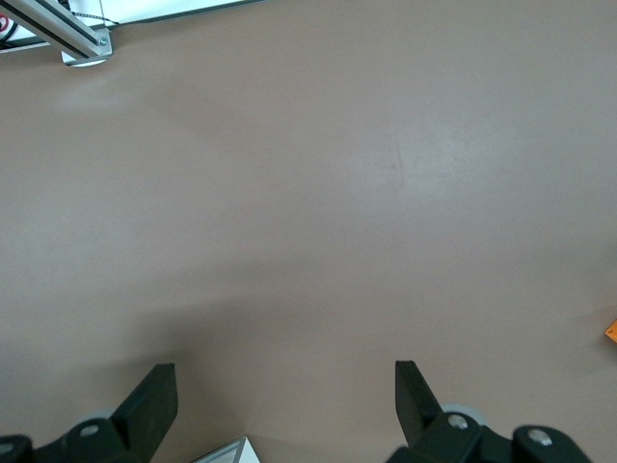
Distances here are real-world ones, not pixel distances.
The direct distance between the point at (x=169, y=278) and the point at (x=493, y=374) works out to 53.4cm.
The camera sees the point at (x=179, y=24) at a depth of 57.1cm.
Looking through the camera, the point at (x=30, y=388) is about 61.2cm away.
